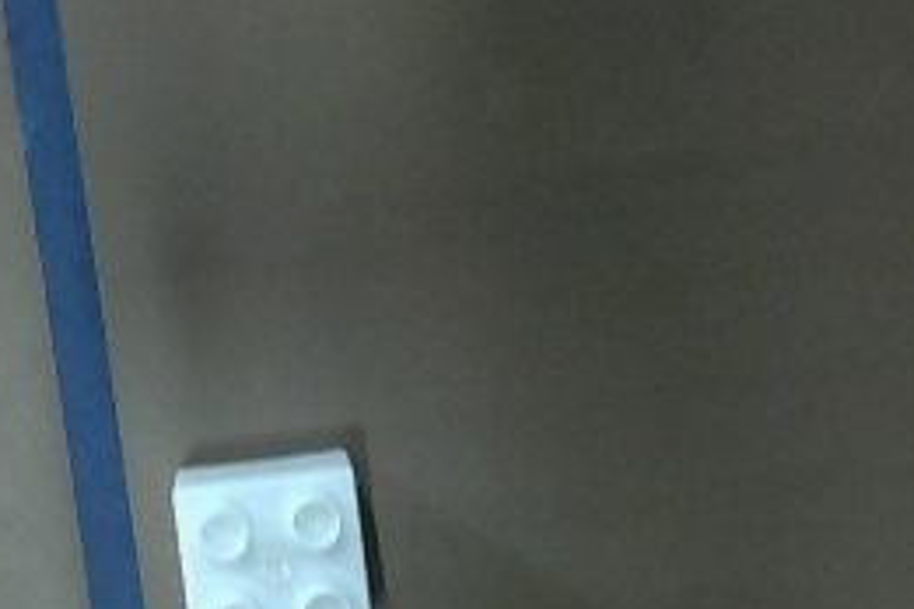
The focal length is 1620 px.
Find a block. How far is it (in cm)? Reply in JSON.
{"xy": [271, 526], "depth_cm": 28.8}
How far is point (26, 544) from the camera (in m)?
0.308
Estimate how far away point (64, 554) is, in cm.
30.8
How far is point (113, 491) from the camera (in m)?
0.306
